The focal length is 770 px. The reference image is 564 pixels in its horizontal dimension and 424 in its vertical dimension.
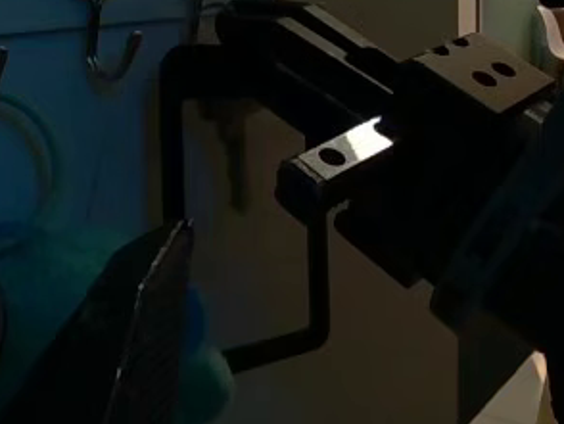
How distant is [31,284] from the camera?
17.8 centimetres

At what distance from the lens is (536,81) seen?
20.2 centimetres

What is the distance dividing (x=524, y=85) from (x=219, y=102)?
0.104 m

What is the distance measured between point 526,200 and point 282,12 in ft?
0.340

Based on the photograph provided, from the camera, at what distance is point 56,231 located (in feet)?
0.634

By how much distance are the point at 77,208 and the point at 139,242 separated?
4.86 inches

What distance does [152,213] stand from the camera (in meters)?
0.239

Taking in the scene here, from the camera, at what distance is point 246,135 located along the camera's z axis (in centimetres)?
27.3

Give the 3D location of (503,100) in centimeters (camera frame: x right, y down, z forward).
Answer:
(5.5, -2.7, 18.7)

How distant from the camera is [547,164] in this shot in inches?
6.25

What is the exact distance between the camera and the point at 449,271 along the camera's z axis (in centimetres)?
18.4

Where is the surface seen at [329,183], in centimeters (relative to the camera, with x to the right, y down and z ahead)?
(1.0, -0.6, 16.5)

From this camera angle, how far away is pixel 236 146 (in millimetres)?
270

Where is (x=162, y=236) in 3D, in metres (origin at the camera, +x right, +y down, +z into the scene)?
(-0.015, 0.003, 0.101)

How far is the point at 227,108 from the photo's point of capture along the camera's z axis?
0.862 ft
